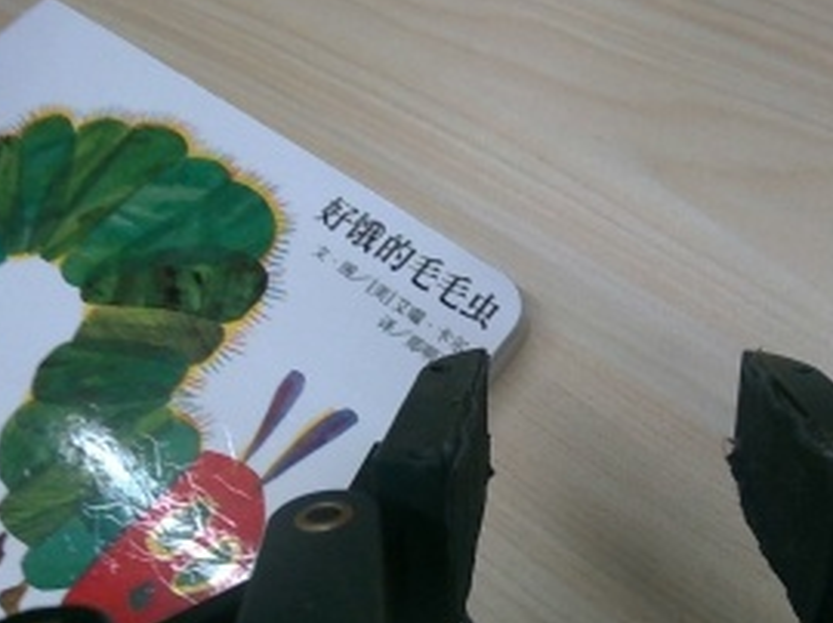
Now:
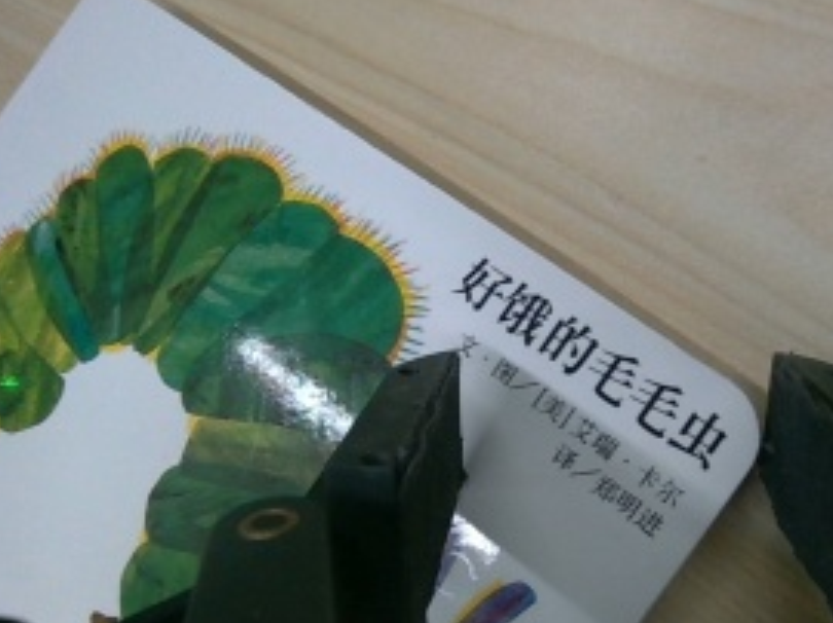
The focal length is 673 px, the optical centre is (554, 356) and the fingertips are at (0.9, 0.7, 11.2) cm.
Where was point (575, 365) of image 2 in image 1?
[399, 265]
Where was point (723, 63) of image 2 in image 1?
[614, 84]
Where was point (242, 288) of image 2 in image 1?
[144, 214]
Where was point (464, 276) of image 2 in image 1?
[323, 208]
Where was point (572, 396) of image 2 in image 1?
[395, 284]
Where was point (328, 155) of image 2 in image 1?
[227, 128]
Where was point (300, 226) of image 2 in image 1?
[199, 174]
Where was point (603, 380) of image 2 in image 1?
[417, 274]
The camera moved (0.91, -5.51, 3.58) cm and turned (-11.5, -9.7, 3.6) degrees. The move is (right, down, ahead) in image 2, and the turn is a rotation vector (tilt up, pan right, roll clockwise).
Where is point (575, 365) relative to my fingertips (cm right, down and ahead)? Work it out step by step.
Same point in image 1: (399, 265)
Lens distortion: small
Corrected for the turn = (399, 265) rotated by (11.5, 9.7, -3.6) degrees = (502, 132)
Parallax in y = 132 - 365 = -233 px
Pixels from centre = 132 - 356 = -224 px
Depth = (focal length * move down - pixels from centre * move ahead) / parallax = (673 * (-5.51) - (-224) * 3.58) / (-233) = (-3708.23 - (-801.92)) / (-233) = -2906.31 / (-233) = 12.5 cm
Right of the camera = (x - centre x) * depth / focal length = (575 - 554) * 12.5 / 673 = 0.4 cm
Down from the camera = (y - centre y) * depth / focal length = (365 - 356) * 12.5 / 673 = 0.2 cm
From the fingertips = (right, down, depth) - fingertips = (0.4, 0.2, 12.5) - (0.9, 0.7, 11.2) = (-0.5, -0.5, 1.3) cm
Is that point where the fingertips would close? maybe
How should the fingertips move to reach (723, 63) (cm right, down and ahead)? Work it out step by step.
Same point in image 1: (614, 84)
Lens distortion: small
Corrected for the turn = (614, 84) rotated by (11.5, 9.7, -3.6) degrees = (721, -109)
Parallax in y = -109 - 63 = -172 px
Pixels from centre = -109 - 356 = -465 px
Depth = (focal length * move down - pixels from centre * move ahead) / parallax = (673 * (-5.51) - (-465) * 3.58) / (-172) = (-3708.23 - (-1664.7)) / (-172) = -2043.53 / (-172) = 11.9 cm
Right of the camera = (x - centre x) * depth / focal length = (723 - 554) * 11.9 / 673 = 3.0 cm
Down from the camera = (y - centre y) * depth / focal length = (63 - 356) * 11.9 / 673 = -5.2 cm
From the fingertips = (right, down, depth) - fingertips = (3.0, -5.2, 11.9) - (0.9, 0.7, 11.2) = (2.1, -5.9, 0.7) cm
Is that point where the fingertips would close? no
